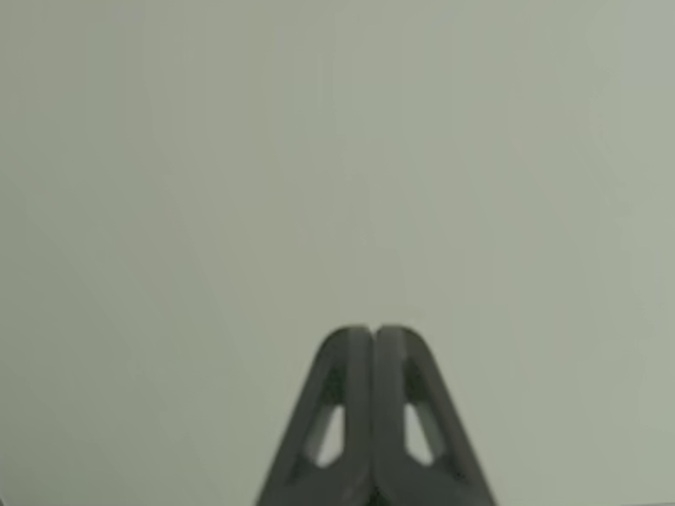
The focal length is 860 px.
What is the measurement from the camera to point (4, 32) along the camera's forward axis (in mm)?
632

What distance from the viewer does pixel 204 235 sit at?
2.332 feet

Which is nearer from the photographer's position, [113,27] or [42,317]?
[113,27]

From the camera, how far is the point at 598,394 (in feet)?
2.555

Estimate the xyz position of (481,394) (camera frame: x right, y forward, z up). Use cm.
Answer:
(13.3, 78.1, -13.1)

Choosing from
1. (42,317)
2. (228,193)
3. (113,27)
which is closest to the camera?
(113,27)

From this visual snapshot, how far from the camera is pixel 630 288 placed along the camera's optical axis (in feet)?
2.345

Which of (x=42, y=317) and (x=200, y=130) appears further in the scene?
(x=42, y=317)

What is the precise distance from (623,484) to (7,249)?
2.025ft

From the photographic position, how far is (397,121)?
2.132 ft

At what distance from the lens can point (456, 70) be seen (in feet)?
2.058

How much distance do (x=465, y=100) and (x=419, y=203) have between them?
9.2 cm

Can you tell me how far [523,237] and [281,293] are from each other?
210mm

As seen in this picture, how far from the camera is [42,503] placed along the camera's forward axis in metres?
0.895

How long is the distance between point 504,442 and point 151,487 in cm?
35.8

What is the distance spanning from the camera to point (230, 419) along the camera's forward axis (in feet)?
2.675

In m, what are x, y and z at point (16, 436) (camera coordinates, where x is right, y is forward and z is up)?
(-0.311, 0.843, -0.180)

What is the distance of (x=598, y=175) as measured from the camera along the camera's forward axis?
664 mm

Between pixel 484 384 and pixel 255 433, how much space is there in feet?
0.739

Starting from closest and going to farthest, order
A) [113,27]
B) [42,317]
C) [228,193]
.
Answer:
[113,27] < [228,193] < [42,317]

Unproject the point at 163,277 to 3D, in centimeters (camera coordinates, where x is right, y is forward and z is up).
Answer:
(-14.7, 73.6, -2.1)

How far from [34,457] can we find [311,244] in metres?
0.380
